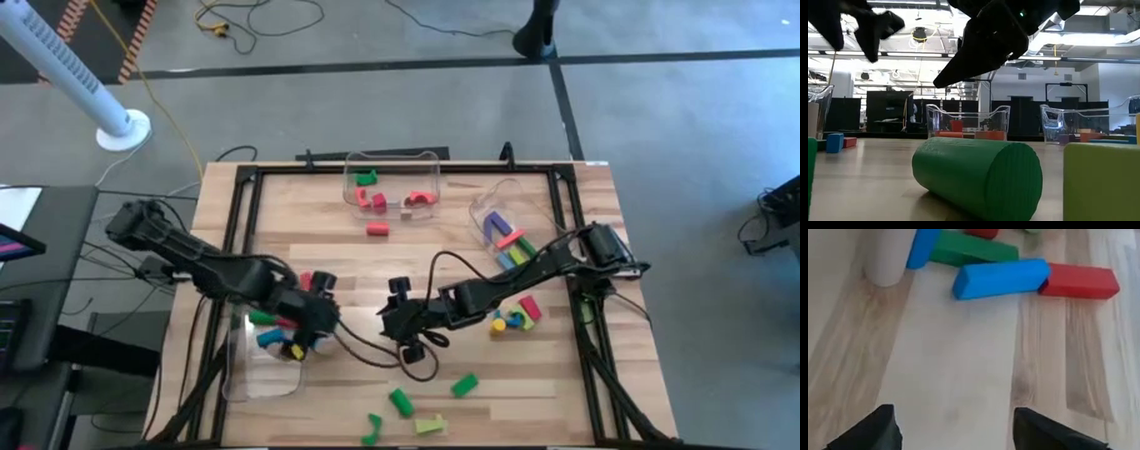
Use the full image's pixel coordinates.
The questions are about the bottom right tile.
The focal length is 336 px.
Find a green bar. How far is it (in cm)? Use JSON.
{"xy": [973, 251], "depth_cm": 26.4}
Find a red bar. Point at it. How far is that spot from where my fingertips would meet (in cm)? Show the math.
Where the fingertips would meet: pixel (958, 420), depth ≈ 10.9 cm
Red bar: pixel (1076, 280), depth ≈ 28.0 cm
Ahead = object depth - fingertip depth = 28.0 - 10.9 = 17.1 cm
Right of the fingertips ≈ 11.6 cm
Down from the fingertips ≈ -8.8 cm
Straight-line distance = sqrt(ahead^2 + right^2 + down^2) = sqrt(17.1^2 + 11.6^2 + (-8.8)^2) = 22.5 cm
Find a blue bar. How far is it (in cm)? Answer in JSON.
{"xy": [1000, 278], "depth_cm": 25.0}
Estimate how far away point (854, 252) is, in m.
0.252
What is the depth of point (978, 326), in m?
0.252
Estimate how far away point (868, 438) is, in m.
0.080
